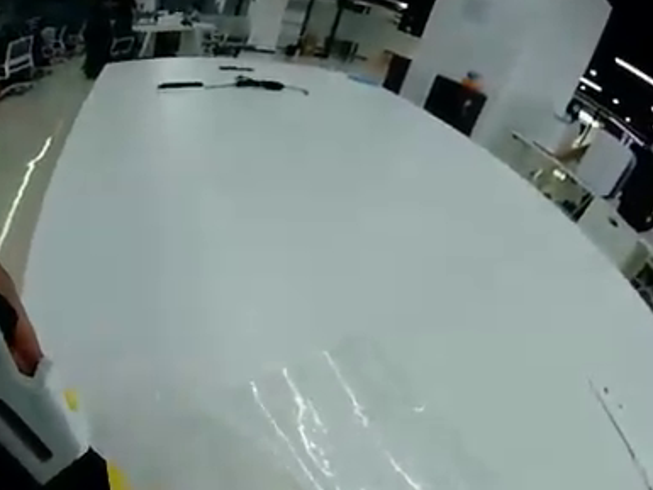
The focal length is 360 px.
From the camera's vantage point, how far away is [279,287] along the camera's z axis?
1.079ft

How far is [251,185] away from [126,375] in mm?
310

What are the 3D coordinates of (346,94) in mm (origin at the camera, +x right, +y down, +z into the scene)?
(72, -545, 1201)

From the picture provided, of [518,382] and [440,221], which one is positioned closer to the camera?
[518,382]

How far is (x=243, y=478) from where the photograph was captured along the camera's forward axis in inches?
7.18

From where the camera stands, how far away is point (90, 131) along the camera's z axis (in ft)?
1.74

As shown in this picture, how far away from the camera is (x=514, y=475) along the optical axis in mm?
226

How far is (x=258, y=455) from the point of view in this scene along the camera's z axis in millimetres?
199

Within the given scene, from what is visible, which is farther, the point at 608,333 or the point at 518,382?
the point at 608,333

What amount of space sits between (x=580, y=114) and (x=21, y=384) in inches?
228.17

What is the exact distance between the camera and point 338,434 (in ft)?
0.74

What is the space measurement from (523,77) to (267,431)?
8.970 feet

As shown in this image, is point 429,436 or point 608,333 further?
point 608,333

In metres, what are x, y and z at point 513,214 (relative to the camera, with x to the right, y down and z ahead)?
(0.407, -0.086, 0.718)

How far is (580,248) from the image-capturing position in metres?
0.76

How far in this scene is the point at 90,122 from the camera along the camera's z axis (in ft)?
1.86

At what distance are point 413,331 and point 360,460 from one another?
14.7cm

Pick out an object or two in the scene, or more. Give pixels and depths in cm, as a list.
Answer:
- bag (343,423): 23.5 cm
